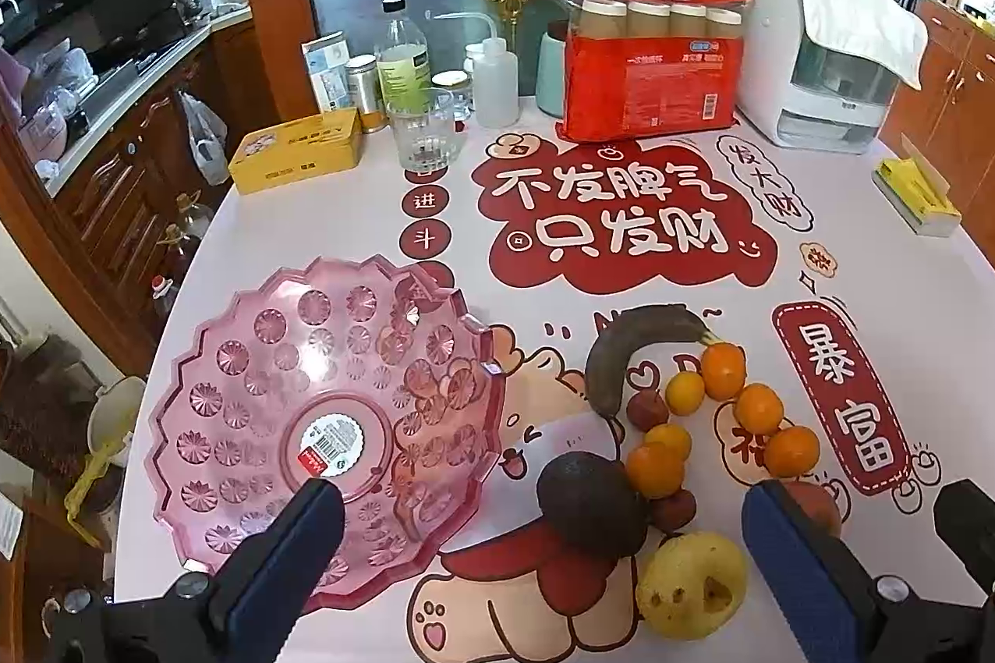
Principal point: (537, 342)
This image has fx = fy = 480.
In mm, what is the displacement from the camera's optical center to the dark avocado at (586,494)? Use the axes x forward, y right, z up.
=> (284, 30, -89)
